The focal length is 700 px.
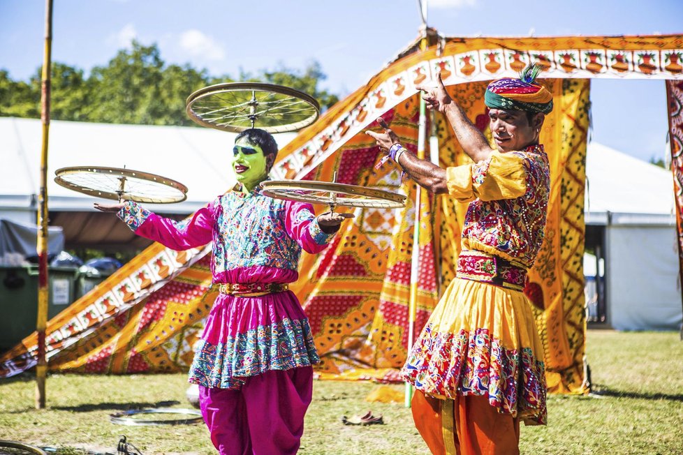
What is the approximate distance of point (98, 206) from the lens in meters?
3.59

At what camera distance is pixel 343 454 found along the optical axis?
13.4 ft

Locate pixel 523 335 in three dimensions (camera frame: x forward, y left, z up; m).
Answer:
(2.79, -0.72, -0.43)

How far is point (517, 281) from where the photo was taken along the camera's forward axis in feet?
9.44

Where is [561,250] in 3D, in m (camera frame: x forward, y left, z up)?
(6.05, -1.89, -0.20)

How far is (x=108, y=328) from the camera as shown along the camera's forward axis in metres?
6.71

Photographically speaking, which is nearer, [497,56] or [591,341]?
[497,56]

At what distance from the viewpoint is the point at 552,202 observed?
602 centimetres

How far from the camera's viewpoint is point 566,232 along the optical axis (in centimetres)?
604

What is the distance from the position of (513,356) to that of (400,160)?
890mm

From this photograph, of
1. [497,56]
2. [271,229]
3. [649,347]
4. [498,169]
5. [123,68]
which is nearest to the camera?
[498,169]

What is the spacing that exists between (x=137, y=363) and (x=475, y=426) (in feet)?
15.6

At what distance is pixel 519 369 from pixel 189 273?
4365 millimetres

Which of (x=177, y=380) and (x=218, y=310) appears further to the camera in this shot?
(x=177, y=380)

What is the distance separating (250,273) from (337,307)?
338cm

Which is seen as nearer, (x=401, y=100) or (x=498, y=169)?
(x=498, y=169)

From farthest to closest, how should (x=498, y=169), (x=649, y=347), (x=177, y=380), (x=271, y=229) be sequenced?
(x=649, y=347), (x=177, y=380), (x=271, y=229), (x=498, y=169)

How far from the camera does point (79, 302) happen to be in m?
6.54

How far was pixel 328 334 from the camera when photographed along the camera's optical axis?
22.5 ft

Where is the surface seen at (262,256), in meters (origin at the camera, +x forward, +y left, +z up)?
(3.50, 0.39, -0.14)

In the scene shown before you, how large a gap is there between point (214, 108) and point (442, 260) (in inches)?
117

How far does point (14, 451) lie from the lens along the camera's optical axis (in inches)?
159

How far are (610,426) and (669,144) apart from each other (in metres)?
2.32
